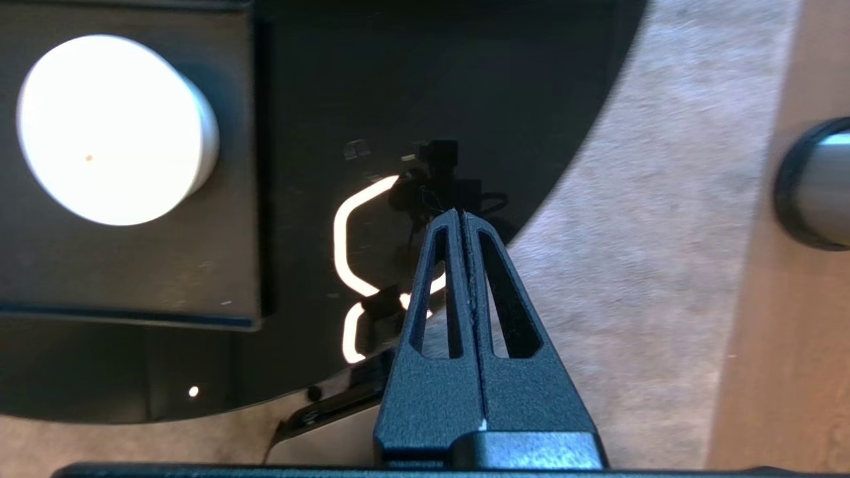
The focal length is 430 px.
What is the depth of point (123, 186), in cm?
28.5
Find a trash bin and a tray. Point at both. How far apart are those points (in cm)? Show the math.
Trash bin: pixel (817, 182), depth ~ 69.1 cm
Tray: pixel (133, 279), depth ~ 34.7 cm
Difference across the image ~ 88.9 cm
Depth difference = 69.1 - 34.7 = 34.4 cm
Total distance = sqrt(difference across the image**2 + depth difference**2) = sqrt(88.9**2 + 34.4**2) = 95.3 cm
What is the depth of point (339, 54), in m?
0.316
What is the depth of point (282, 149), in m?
0.333
